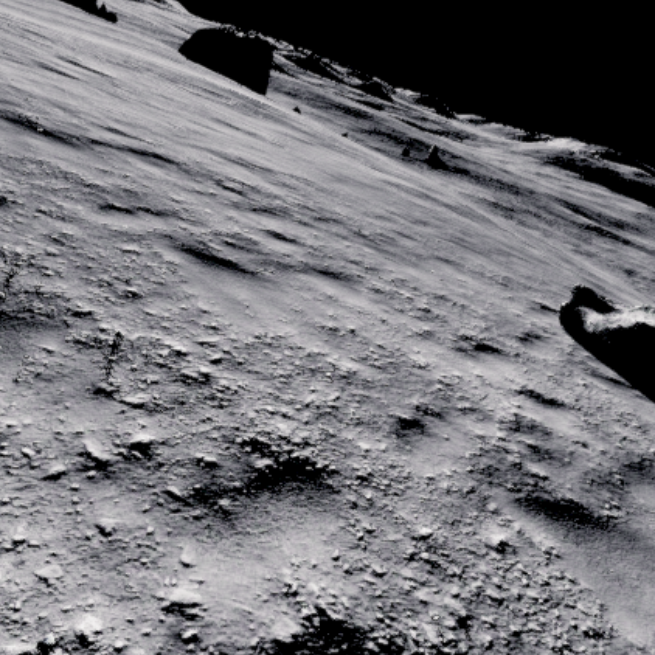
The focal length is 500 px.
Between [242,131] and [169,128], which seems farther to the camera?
[242,131]

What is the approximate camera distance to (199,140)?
11175 millimetres

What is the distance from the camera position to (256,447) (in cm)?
315

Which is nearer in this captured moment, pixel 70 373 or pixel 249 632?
pixel 249 632

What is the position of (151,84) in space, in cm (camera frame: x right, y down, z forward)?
(-616, -853, 1724)

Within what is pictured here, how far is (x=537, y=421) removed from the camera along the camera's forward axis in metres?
5.00

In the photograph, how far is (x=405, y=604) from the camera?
2574 mm

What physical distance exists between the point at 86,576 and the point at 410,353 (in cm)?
384

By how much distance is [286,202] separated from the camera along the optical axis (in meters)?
9.19

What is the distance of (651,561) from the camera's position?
3701 millimetres

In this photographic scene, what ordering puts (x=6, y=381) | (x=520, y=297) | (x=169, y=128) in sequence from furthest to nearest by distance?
(x=169, y=128)
(x=520, y=297)
(x=6, y=381)

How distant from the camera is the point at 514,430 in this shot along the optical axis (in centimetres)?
465

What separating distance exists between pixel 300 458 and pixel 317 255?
4.39 metres

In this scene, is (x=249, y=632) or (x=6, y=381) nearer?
(x=249, y=632)

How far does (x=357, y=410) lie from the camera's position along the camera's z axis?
3.96 meters

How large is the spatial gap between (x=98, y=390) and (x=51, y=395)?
0.84 feet

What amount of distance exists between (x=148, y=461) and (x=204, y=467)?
30 centimetres

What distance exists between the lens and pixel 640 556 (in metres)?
3.70

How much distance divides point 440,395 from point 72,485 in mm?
3235

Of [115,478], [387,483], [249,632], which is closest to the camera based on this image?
[249,632]

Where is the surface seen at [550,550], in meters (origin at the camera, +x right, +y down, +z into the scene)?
(1.51, 1.50, 3.38)

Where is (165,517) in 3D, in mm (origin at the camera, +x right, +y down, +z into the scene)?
(-793, 928, 2478)

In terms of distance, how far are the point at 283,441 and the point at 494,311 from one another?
5.91 meters
